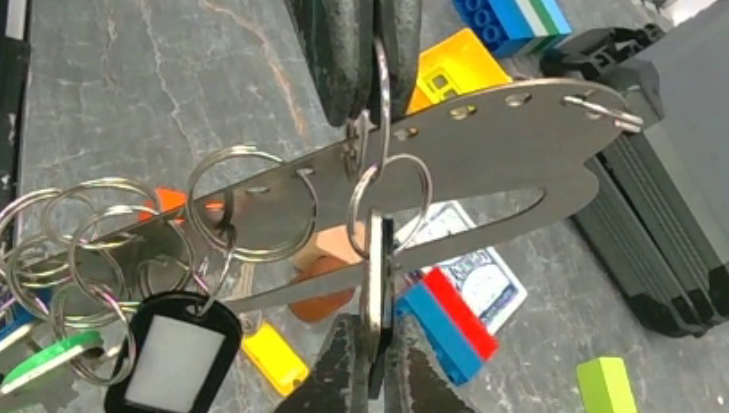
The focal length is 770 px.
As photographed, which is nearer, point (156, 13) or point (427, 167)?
point (427, 167)

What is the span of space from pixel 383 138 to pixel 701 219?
0.490 m

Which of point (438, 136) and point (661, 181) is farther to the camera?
point (661, 181)

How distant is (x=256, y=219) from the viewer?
0.146 metres

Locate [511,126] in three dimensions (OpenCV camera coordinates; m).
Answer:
(0.025, -0.013, 0.131)

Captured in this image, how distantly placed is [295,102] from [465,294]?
0.167m

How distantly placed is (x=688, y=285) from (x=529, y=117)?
1.621 feet

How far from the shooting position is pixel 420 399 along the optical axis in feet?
0.324

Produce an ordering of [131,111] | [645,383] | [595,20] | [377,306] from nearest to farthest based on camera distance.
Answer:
[377,306] < [131,111] < [645,383] < [595,20]

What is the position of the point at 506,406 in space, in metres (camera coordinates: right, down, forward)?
(0.093, 0.130, 0.495)

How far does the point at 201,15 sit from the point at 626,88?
30.2cm

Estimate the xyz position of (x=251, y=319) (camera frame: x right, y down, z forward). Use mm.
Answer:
(-61, 61, 416)

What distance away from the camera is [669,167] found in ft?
1.798

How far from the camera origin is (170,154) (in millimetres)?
440

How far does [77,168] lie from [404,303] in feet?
0.631

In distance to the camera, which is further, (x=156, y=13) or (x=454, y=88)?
(x=454, y=88)

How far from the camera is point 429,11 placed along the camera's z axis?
642 mm

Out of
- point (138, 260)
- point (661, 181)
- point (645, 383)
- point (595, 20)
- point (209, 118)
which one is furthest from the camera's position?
point (595, 20)

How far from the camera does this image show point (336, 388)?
4.06 inches

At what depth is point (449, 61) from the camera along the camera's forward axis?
1.933 feet

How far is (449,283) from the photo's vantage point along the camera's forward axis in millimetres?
469

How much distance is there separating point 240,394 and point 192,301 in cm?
25.7

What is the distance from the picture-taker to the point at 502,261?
0.527 metres
